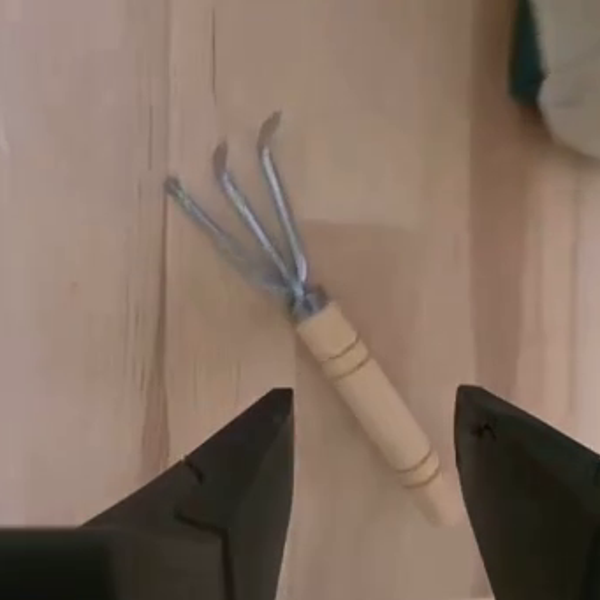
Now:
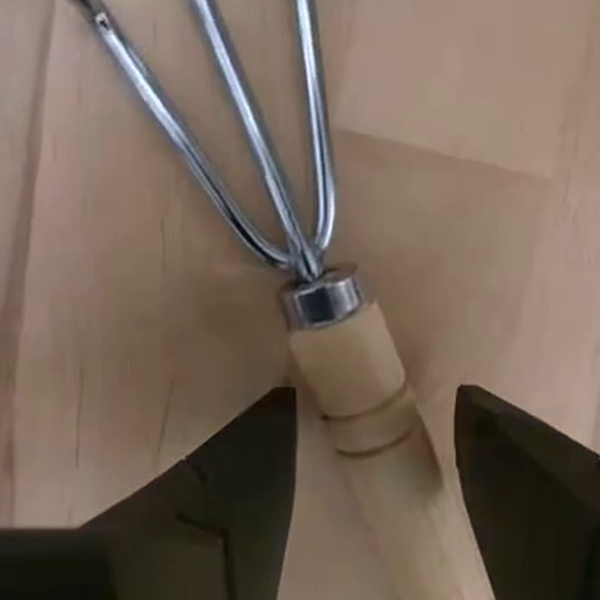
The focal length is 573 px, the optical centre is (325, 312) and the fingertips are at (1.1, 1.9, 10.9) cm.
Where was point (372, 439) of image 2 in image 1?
[342, 370]
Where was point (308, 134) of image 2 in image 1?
[285, 230]
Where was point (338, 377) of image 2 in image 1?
[321, 342]
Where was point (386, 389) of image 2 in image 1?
[345, 346]
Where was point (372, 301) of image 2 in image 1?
[333, 301]
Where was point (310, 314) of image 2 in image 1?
[303, 312]
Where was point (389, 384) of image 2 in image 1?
[349, 340]
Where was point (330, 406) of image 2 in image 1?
[320, 356]
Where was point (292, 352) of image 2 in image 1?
[296, 335]
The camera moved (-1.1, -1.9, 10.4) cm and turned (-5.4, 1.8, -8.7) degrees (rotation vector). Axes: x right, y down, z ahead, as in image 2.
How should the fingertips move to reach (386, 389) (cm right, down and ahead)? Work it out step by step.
In image 1: (345, 346)
Lens distortion: small
Corrected for the turn = (345, 346) rotated by (5.4, -1.8, 8.7) degrees = (326, 293)
Parallax in y = 293 - 389 = -96 px
Pixels from centre = 293 - 312 = -19 px
Depth = (focal length * move down - pixels from centre * move ahead) / parallax = (573 * (-1.9) - (-19) * 10.4) / (-96) = (-1088.7 - (-197.6)) / (-96) = -891.1 / (-96) = 9.3 cm
Right of the camera = (x - centre x) * depth / focal length = (386 - 325) * 9.3 / 573 = 1.0 cm
Down from the camera = (y - centre y) * depth / focal length = (389 - 312) * 9.3 / 573 = 1.2 cm
Offset = (right, down, depth) - fingertips = (1.0, 1.2, 9.3) - (1.1, 1.9, 10.9) = (-0.1, -0.7, -1.6) cm
Is that point where the fingertips would close? maybe
